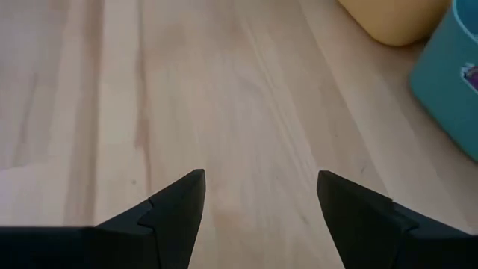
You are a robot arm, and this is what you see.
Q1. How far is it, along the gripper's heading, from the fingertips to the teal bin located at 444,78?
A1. 8.7 centimetres

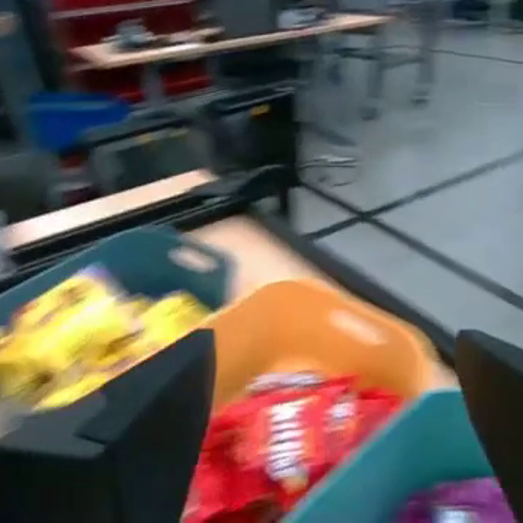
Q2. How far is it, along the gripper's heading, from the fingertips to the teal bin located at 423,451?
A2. 12.4 centimetres

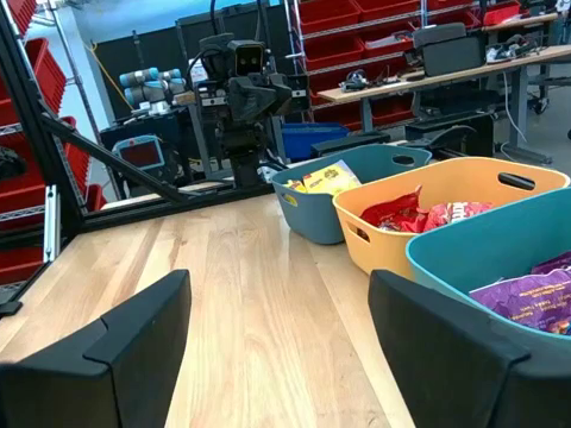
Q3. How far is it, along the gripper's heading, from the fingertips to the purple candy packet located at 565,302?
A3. 11.6 centimetres

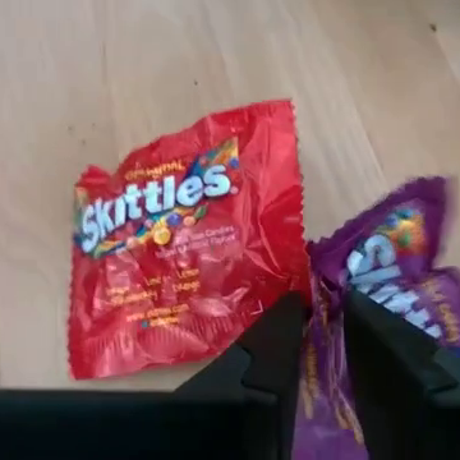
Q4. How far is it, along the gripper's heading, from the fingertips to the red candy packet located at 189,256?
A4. 0.5 centimetres

